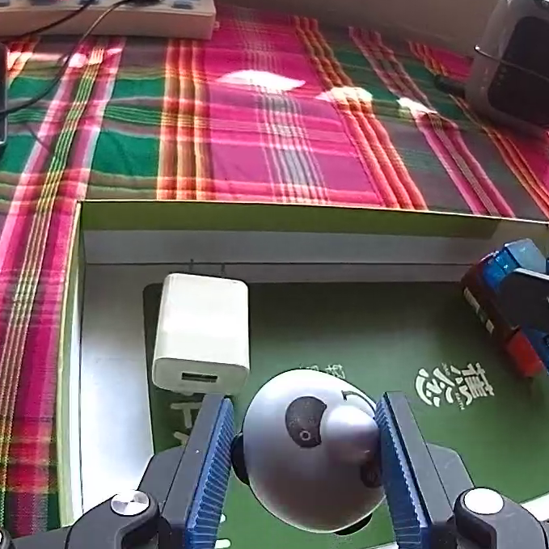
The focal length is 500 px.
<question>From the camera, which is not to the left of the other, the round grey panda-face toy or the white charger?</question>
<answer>the round grey panda-face toy</answer>
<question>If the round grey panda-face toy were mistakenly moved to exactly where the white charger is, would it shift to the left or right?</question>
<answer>left</answer>
